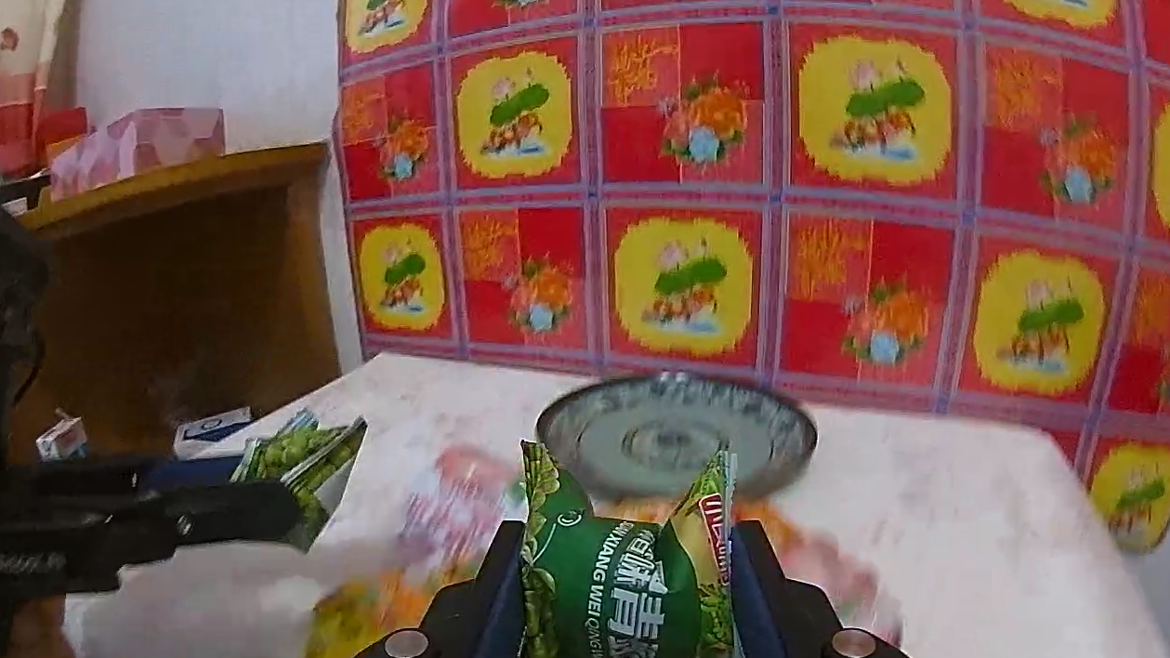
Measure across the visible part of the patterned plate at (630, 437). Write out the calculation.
Actual span ≈ 17.3 cm
Opposite edges: (538, 434), (817, 436)
Span in the image = √((817 − 538)² + (436 − 434)²) = 279 px
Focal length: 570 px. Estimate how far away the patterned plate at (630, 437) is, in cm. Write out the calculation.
Distance from the camera = focal length × actual span / span in the image = 570 × 17.3 / 279 = 35.3 cm
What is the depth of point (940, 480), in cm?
30.6
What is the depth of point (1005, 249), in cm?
35.0
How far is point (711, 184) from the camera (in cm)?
41.3
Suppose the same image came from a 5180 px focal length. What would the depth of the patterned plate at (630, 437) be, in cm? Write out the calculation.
Distance from the camera = focal length × actual span / span in the image = 5180 × 17.3 / 279 = 321.2 cm
